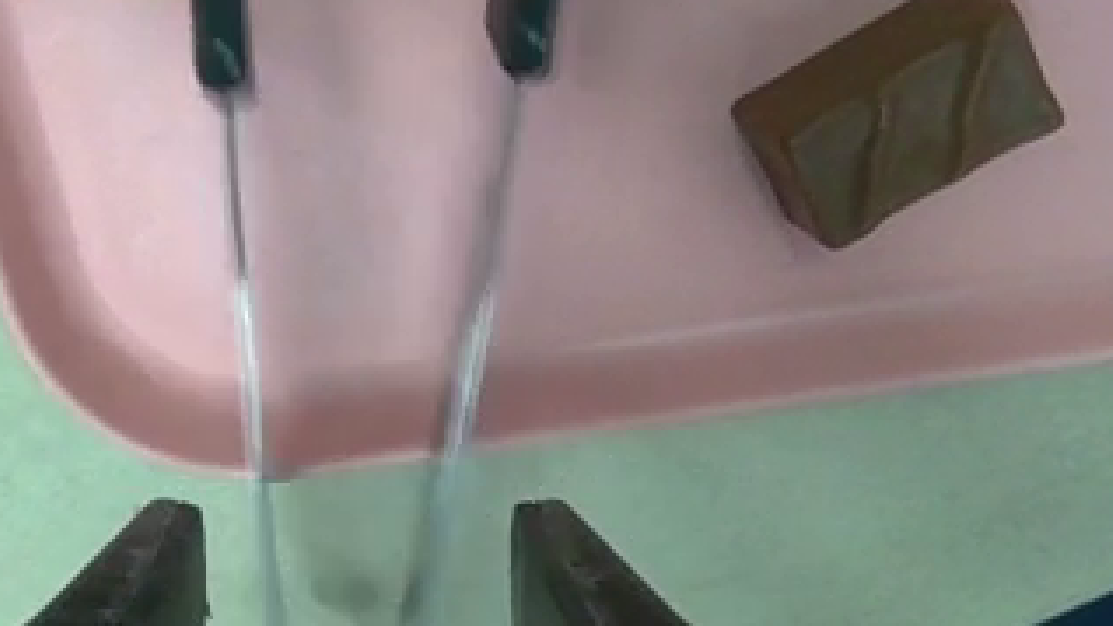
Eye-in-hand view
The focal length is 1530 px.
The distance between the camera and the brown bar comes out to 0.187 meters.
The longest side of the brown bar is approximately 0.035 meters.
Width-wise, the brown bar comes in at 0.022 meters.
